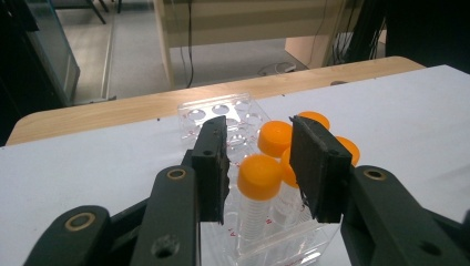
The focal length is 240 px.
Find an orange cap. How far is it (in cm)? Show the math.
Location: (259, 171)
Edges: (256, 200), (263, 154)
Apparent span = √((263 - 256)² + (200 - 154)²) = 47 px
Actual span ≈ 2.3 cm
Distance from the camera = focal length × actual span / apparent span = 240 × 2.3 / 47 = 11.7 cm
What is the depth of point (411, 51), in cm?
118.1
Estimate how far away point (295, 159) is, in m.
0.099
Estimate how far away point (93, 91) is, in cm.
163.8
